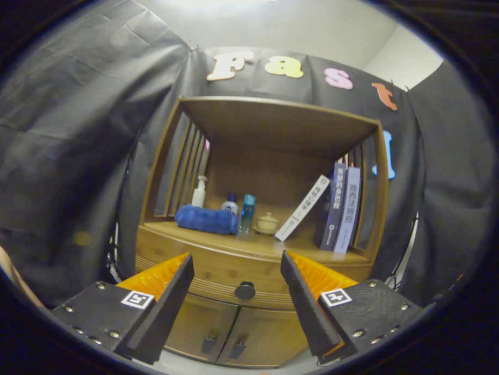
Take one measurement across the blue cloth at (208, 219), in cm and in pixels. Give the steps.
Real size ≈ 16.4 cm
Opposite edges: (175, 214), (237, 224)
Size in pixels = √((237 − 175)² + (224 − 214)²) = 63 px
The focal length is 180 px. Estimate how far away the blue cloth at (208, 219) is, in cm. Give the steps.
Distance from the camera = focal length × real size / size in pixels = 180 × 16.4 / 63 = 46.9 cm
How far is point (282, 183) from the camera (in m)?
0.673
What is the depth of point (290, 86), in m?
0.819
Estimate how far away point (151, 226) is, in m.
0.364
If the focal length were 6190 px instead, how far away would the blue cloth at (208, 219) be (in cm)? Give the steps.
Distance from the camera = focal length × real size / size in pixels = 6190 × 16.4 / 63 = 1611.4 cm
